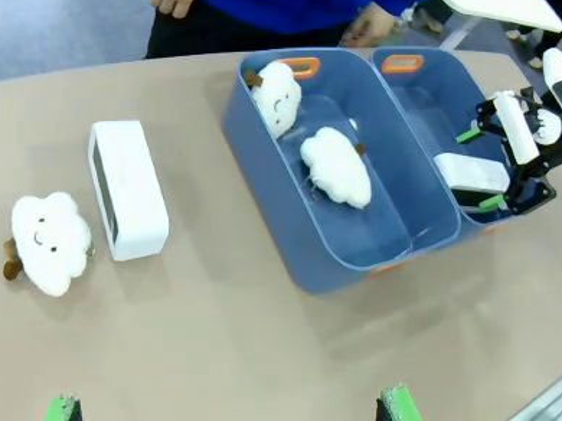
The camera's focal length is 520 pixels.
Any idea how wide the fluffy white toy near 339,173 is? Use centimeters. 9.4 centimeters
